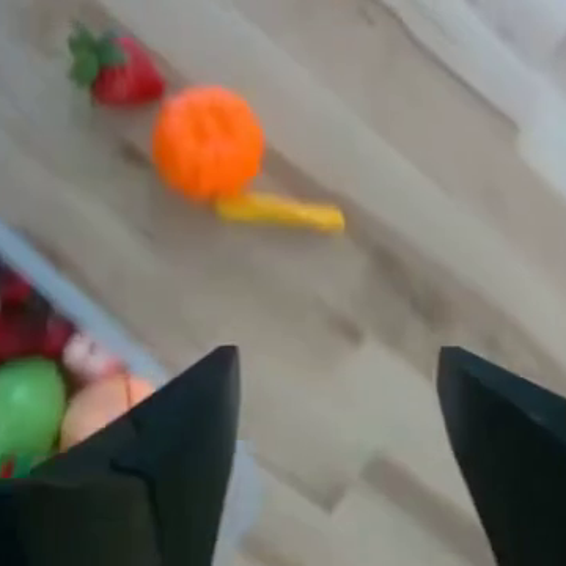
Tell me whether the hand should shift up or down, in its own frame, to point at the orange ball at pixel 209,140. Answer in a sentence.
To aim directly at the orange ball at pixel 209,140, the end effector must shift, in its own frame, up.
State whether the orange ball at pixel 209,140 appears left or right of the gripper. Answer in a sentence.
To grasp the orange ball at pixel 209,140, the jaws have to slide left.
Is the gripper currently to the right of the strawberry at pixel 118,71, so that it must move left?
Yes
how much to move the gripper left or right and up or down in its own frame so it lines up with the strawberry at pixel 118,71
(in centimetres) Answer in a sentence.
The in-plane displacement from the gripper axis to the strawberry at pixel 118,71 amounts to 9.7 cm left and 6.4 cm up.
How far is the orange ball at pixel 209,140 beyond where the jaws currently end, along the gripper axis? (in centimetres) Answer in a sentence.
Counting only the direction the gripper points, the orange ball at pixel 209,140 is ahead of the jaw tips by 14.3 cm.
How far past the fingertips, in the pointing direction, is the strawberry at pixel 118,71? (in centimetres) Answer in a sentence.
To be level with the strawberry at pixel 118,71, the gripper must still advance 15.8 cm.
